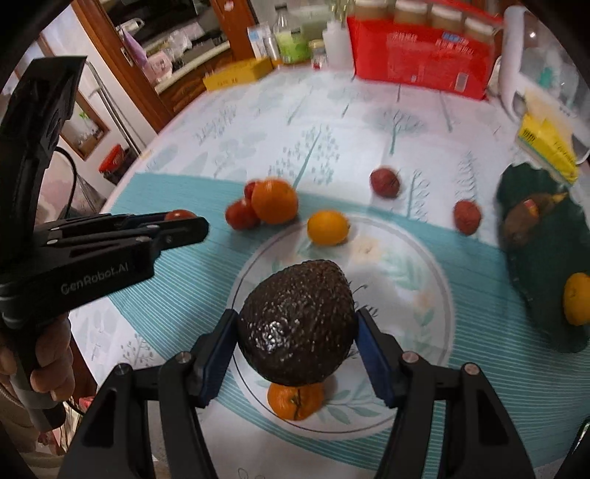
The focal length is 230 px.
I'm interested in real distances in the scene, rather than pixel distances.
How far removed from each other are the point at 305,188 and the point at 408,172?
0.391ft

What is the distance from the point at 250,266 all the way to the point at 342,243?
0.295 feet

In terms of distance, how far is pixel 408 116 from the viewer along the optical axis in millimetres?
264

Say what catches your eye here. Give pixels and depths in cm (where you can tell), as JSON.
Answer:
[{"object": "red box", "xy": [420, 55]}, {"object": "dark avocado", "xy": [299, 324], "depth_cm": 9.4}, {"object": "yellow packet", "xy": [546, 144]}, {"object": "yellow citrus", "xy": [327, 227], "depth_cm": 18.4}, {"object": "orange fruit", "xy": [577, 299]}, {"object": "yellow box", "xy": [236, 76], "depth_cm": 43.3}]

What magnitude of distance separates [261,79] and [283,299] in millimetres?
578

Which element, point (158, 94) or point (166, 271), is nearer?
point (166, 271)

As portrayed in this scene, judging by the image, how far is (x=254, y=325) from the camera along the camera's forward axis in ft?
0.326

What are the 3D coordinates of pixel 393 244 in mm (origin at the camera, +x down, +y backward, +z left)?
(-8, -190, -88)

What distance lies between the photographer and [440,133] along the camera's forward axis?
0.237 meters

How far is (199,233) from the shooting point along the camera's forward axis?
5.43 inches

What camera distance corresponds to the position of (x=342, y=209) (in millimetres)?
218

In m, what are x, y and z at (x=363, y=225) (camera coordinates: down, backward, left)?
(-0.026, -0.205, -0.064)

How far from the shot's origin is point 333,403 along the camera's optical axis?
0.146 meters

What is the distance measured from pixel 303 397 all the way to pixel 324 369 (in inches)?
2.02

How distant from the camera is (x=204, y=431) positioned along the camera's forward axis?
0.151m

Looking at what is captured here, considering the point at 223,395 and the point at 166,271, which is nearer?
the point at 223,395

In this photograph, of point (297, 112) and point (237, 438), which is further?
point (297, 112)

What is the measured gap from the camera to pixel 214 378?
0.072m
